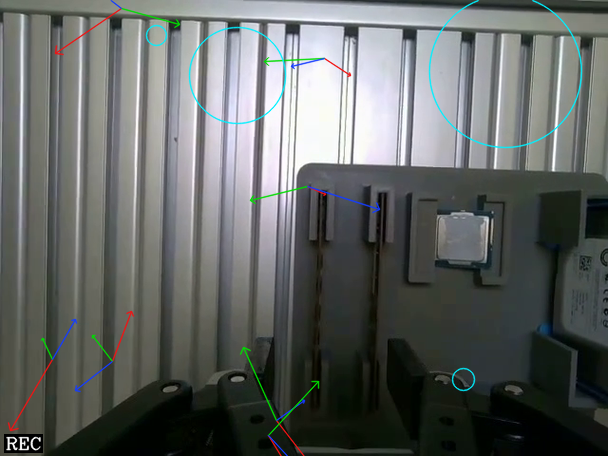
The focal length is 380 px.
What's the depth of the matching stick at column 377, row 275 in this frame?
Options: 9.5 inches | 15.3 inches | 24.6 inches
9.5 inches
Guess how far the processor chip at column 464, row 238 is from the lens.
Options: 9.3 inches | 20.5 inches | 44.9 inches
9.3 inches
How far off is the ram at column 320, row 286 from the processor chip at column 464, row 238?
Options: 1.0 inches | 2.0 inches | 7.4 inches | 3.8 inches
3.8 inches
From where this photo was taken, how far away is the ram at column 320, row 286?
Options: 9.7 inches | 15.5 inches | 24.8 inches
9.7 inches
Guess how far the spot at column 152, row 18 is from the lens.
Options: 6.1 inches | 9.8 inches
9.8 inches
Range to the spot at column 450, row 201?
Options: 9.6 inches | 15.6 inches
9.6 inches
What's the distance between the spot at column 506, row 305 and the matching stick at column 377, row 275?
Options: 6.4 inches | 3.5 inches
3.5 inches
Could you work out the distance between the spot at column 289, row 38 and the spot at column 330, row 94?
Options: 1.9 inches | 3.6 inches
1.9 inches
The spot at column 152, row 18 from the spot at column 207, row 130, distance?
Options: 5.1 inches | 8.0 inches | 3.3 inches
3.3 inches
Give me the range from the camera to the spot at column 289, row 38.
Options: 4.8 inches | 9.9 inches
9.9 inches
